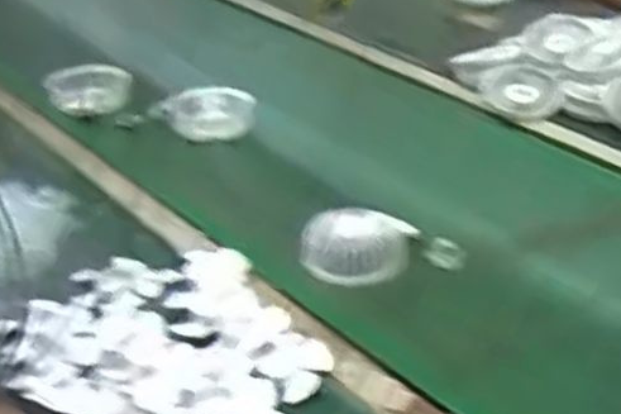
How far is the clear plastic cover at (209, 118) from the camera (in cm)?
110.8
